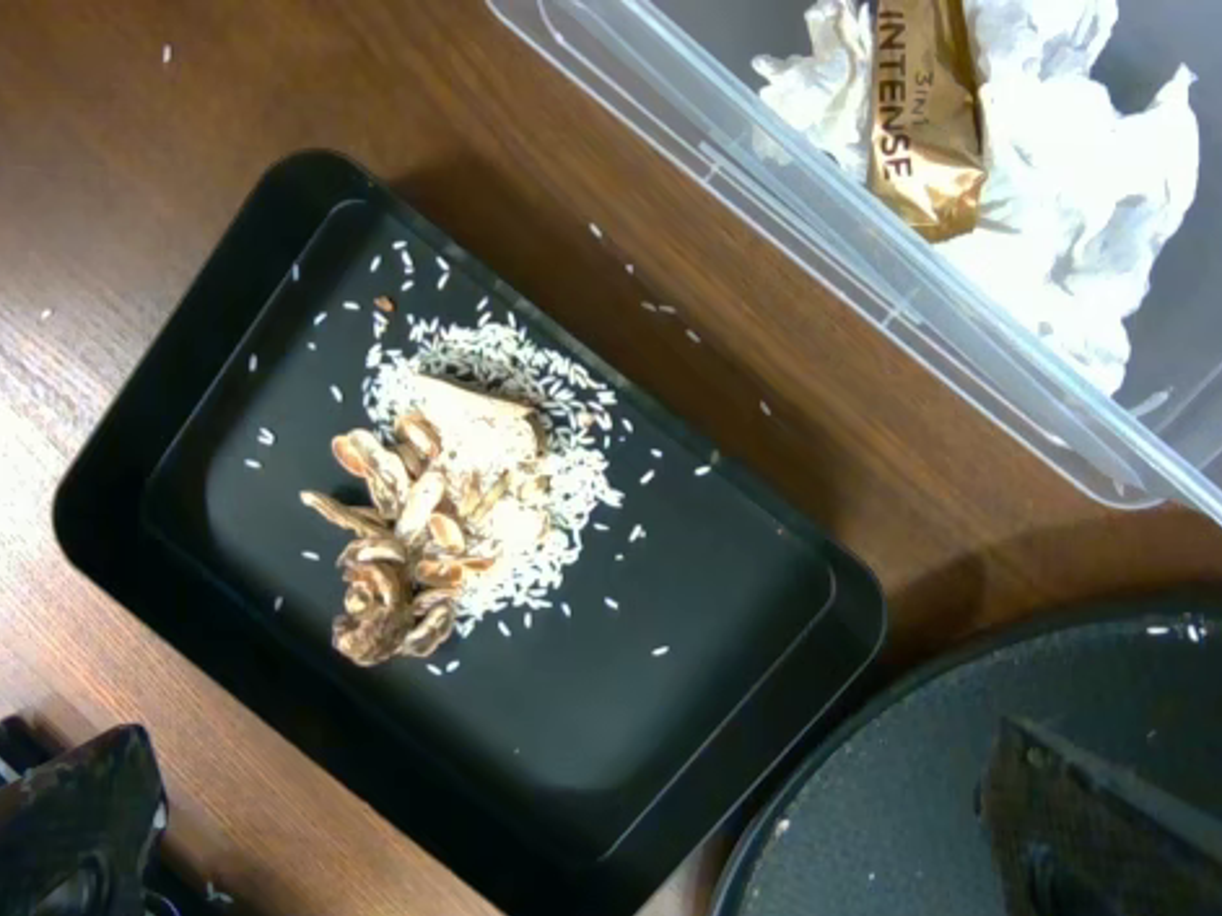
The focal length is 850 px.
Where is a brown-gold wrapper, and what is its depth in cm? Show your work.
Location: (924, 112)
Endpoints: (873, 120), (979, 120)
Size in pixels = 979 − 873 = 106 px
Real size ≈ 3.5 cm
Distance from the camera = focal length × real size / size in pixels = 850 × 3.5 / 106 = 28.1 cm
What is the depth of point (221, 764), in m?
0.36
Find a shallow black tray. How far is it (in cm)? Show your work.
Location: (561, 761)
Endpoints: (165, 329), (748, 788)
Size in pixels = √((748 − 165)² + (788 − 329)²) = 742 px
Real size ≈ 28.2 cm
Distance from the camera = focal length × real size / size in pixels = 850 × 28.2 / 742 = 32.3 cm
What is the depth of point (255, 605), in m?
0.35
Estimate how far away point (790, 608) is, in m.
0.33
